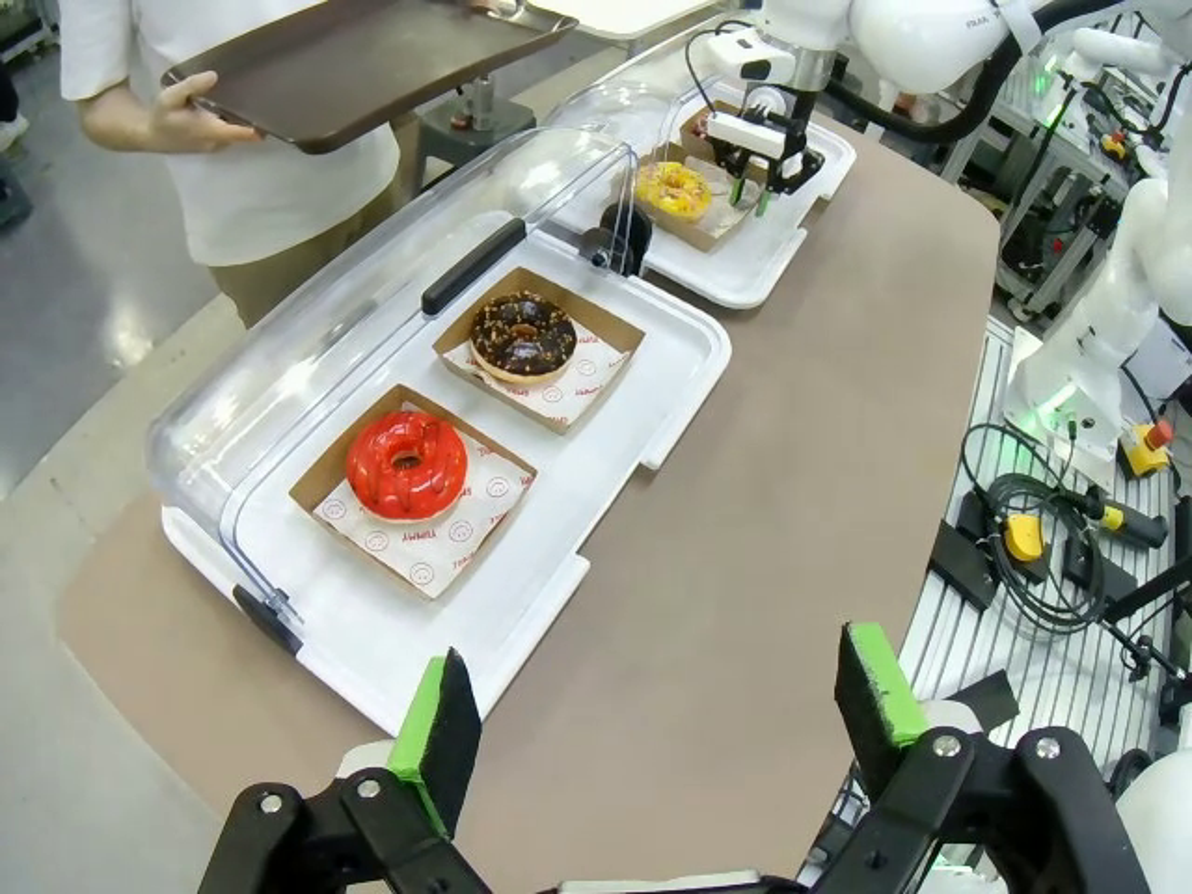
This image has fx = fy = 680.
Should the camera pan right to bring the white tray at (369,632) to the centre of the shot?
No
If someone looks at this photo as it is, which side, right or left, should they search for the white tray at (369,632)?
Left
